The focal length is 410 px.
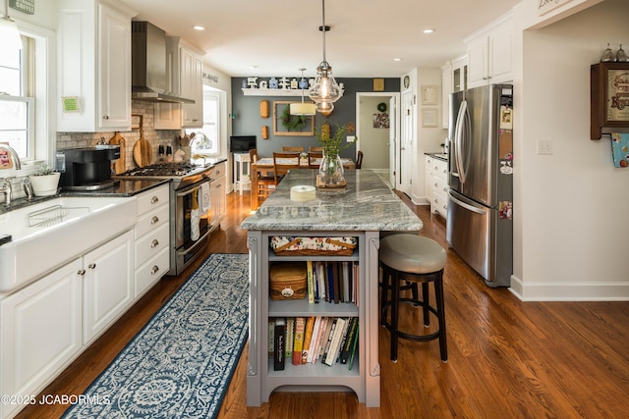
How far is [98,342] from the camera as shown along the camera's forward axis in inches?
101

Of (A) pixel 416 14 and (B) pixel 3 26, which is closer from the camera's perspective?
(B) pixel 3 26

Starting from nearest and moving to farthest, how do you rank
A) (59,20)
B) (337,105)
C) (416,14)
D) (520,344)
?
(520,344)
(59,20)
(416,14)
(337,105)

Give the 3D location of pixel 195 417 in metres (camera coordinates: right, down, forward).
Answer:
(-0.54, 0.94, 1.86)

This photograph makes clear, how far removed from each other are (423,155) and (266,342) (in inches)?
232

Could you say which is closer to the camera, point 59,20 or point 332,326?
point 332,326

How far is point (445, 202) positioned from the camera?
5852 mm

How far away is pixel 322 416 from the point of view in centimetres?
188

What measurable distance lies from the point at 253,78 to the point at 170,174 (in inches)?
193

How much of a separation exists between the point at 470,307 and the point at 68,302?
8.70 ft

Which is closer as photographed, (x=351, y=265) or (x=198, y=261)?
(x=351, y=265)

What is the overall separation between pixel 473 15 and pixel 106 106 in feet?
10.9

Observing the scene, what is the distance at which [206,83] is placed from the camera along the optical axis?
691 centimetres

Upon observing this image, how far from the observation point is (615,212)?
3232 mm

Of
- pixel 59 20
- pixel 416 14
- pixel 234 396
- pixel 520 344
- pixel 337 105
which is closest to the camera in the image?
pixel 234 396

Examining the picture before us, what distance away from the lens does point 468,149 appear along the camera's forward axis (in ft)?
12.5

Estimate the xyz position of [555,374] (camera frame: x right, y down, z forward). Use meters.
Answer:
(1.30, 0.89, 2.22)

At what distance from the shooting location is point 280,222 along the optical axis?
1.89 metres

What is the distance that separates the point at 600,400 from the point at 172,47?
4.90m

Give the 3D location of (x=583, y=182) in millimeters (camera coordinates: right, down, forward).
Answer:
(2095, -214, 3221)

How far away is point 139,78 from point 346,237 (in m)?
2.94

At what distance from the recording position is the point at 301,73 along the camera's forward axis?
773 cm

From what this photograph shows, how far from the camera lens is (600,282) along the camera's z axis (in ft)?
10.7
